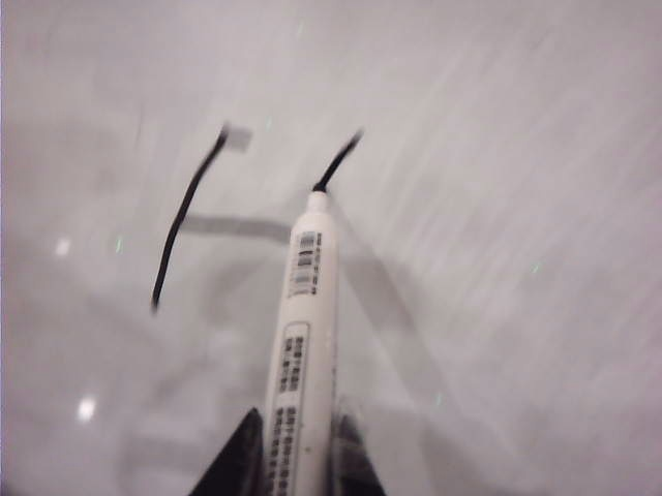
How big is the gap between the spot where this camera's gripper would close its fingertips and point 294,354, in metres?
0.02

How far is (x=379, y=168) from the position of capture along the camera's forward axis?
0.512ft

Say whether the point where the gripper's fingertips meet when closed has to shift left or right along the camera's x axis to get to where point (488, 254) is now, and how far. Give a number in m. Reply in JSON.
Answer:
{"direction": "right", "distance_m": 0.060}

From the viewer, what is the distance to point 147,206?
18.0 centimetres

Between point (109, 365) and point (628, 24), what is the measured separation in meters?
0.23

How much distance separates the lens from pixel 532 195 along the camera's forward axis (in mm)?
148

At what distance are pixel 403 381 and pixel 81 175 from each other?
0.15 metres

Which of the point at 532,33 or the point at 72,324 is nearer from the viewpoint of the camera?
the point at 532,33

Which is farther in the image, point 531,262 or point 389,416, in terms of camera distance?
point 389,416

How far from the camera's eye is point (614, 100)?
135 millimetres

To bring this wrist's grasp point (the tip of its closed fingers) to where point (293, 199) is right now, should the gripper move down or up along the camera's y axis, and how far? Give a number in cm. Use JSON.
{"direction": "up", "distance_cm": 5.4}

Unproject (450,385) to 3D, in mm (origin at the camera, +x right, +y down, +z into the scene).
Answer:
(42, 52, 177)

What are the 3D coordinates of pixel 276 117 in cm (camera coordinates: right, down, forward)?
(-2.0, -4.3, 15.8)

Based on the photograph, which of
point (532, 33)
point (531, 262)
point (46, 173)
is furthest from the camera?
point (46, 173)

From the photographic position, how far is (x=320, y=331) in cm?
11.1

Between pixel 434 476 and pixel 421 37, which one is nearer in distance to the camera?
pixel 421 37

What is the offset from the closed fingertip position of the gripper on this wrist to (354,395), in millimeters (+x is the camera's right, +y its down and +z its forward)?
(16, 22, 92)

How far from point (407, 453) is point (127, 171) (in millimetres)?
155

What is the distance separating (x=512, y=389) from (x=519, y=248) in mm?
54

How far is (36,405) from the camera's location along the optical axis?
23.1 centimetres

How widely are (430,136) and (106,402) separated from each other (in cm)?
18.7

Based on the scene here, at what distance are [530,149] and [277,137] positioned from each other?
8.1 centimetres

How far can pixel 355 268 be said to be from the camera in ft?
0.56

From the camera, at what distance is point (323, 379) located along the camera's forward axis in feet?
0.33

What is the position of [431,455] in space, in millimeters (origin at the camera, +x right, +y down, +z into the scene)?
(38, 84, 189)

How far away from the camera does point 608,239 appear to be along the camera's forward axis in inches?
5.80

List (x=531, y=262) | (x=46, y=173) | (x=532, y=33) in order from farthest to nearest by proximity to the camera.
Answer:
(x=46, y=173), (x=531, y=262), (x=532, y=33)
